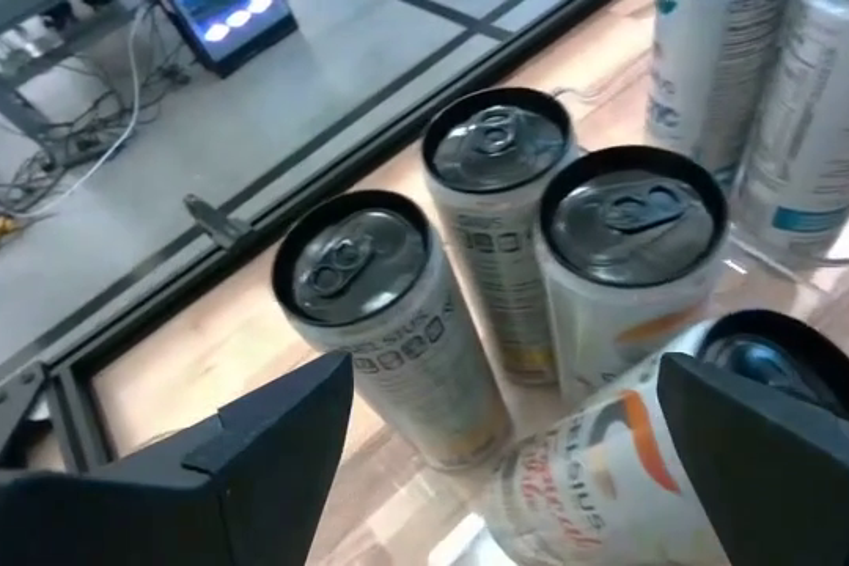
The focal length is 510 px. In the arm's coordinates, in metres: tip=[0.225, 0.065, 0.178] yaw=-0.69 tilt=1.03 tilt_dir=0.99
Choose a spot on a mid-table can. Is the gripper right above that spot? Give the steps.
Mid-table can: pixel (497, 140)
Spot straight below the gripper: (543, 553)
Offset right in the picture ~ 0.001 m
Offset up in the picture ~ 0.102 m
Picture right, in the arm's axes = (cos(yaw), sin(yaw)) = (cos(-0.69), sin(-0.69)) = (0.771, -0.637)
Picture up, in the arm's axes = (-sin(yaw), cos(yaw)) = (0.637, 0.771)
Move = offset right * picture right + offset up * picture up = 0.001 * (0.771, -0.637) + 0.102 * (0.637, 0.771) = (0.066, 0.078) m
Target = tip + move = (0.225, 0.065) + (0.066, 0.078) = (0.291, 0.143) m
Distance to move = sqrt(0.066**2 + 0.078**2) = 0.102 m
Lined up (within 0.02 m)? 0.102 >= 0.02, so no
